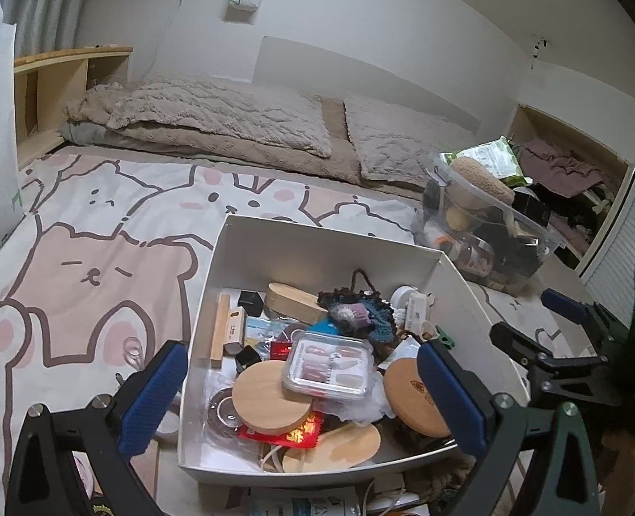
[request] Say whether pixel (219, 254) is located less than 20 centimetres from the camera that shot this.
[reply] No.
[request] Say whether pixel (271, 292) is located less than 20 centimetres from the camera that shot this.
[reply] No.
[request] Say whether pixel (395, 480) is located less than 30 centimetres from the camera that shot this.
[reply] Yes.
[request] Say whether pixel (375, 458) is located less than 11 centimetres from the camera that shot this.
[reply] No.
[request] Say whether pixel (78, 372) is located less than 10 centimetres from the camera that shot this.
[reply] No.
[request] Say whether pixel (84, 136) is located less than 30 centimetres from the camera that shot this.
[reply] No.
